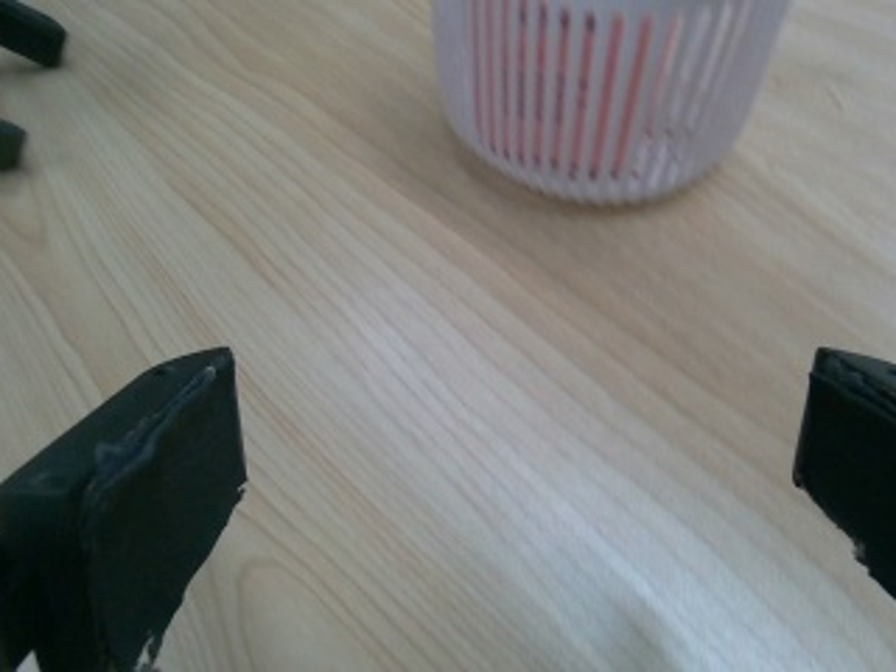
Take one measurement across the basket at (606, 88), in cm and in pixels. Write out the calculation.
Actual span ≈ 11.2 cm
Opposite edges: (443, 102), (751, 102)
Span in pixels = 751 - 443 = 308 px
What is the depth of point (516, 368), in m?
0.194
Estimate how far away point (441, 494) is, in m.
0.173
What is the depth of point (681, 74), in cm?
18.1
